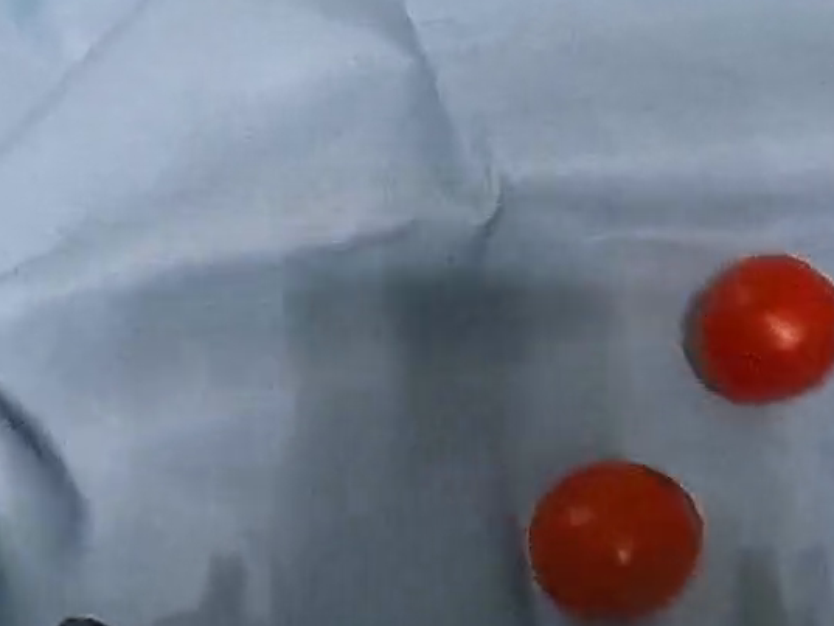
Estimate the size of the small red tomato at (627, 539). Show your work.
True span ~ 2.9 cm
Endpoints: (527, 539), (701, 539)
Apparent span = 701 - 527 = 174 px
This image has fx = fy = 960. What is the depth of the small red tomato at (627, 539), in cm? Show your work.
Depth = focal length * true span / apparent span = 960 * 2.9 / 174 = 16.0 cm
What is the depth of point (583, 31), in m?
0.225
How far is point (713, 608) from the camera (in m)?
0.165
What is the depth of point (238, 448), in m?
0.168
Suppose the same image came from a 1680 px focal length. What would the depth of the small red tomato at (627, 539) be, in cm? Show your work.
Depth = focal length * true span / apparent span = 1680 * 2.9 / 174 = 28.0 cm
